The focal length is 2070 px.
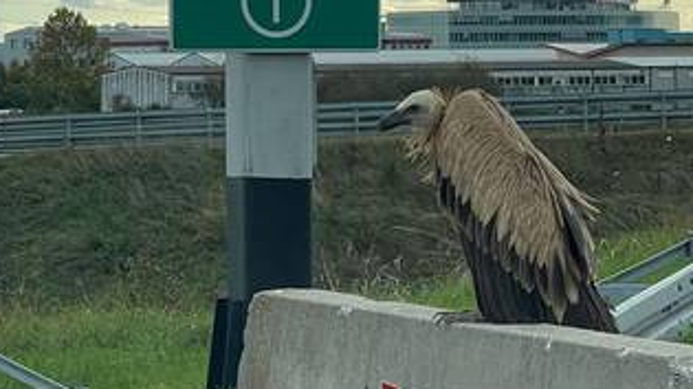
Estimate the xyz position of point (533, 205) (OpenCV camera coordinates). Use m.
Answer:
(0.57, 0.03, 6.33)

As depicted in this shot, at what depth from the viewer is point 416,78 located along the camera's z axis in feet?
215

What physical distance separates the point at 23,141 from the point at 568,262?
170 ft

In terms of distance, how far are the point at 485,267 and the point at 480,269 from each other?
4 centimetres

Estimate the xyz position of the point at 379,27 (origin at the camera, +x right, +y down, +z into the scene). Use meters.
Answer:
(0.17, -0.88, 10.86)

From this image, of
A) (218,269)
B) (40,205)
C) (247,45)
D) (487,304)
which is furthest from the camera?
(40,205)

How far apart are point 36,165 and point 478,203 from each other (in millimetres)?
48267

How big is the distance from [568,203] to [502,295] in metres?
0.35

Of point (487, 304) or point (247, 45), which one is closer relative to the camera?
point (487, 304)

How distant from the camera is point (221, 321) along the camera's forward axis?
1065 centimetres

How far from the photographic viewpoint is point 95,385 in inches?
493

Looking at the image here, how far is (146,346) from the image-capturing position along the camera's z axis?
1448 cm

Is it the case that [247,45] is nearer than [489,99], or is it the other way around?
[489,99]

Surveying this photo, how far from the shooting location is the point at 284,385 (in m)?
7.02

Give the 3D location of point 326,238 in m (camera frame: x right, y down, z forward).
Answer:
(-0.44, 0.99, 46.30)

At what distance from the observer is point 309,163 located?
10.7m

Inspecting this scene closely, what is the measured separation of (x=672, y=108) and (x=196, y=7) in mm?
49380

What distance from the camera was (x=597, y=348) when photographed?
525 centimetres

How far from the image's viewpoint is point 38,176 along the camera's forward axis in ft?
175

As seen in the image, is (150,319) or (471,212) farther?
(150,319)

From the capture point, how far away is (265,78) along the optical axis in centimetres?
1065

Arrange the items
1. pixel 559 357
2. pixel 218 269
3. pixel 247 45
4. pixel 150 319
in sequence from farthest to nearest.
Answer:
pixel 218 269
pixel 150 319
pixel 247 45
pixel 559 357

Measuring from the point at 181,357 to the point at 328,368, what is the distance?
7.30m
